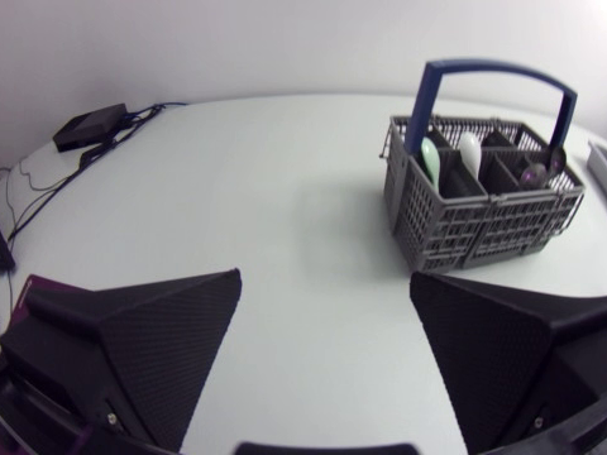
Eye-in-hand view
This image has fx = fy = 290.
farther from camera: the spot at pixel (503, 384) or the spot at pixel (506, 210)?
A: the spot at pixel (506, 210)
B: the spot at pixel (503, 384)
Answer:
A
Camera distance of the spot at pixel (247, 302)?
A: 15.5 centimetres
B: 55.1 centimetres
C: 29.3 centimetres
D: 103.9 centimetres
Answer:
C
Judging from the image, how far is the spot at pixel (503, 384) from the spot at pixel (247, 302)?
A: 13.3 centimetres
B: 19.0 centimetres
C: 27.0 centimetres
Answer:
C
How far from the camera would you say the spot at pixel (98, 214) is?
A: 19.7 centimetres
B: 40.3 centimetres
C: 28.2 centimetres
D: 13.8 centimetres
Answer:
B
